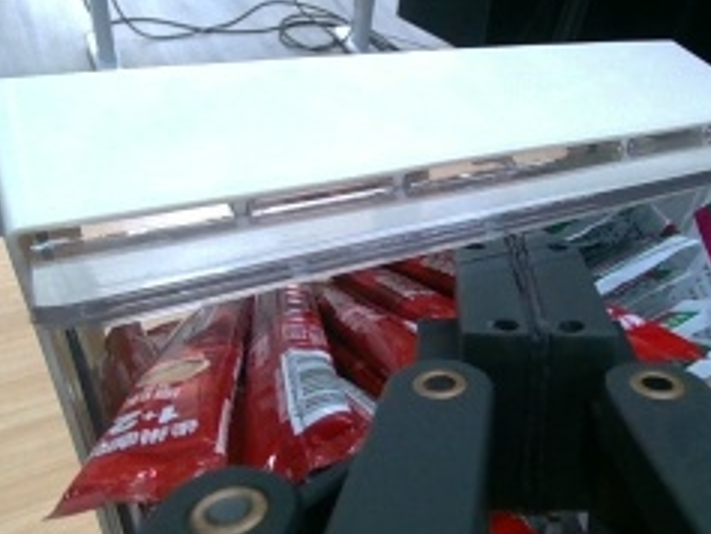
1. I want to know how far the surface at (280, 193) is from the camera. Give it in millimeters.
172 millimeters.
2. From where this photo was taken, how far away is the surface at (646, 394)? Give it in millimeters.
70 millimeters.
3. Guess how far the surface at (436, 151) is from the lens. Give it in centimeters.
19.3 centimeters.
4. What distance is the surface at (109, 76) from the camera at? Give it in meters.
0.200 meters.
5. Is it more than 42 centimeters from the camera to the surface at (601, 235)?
No.
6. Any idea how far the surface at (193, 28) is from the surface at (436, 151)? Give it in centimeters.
211.6 centimeters.
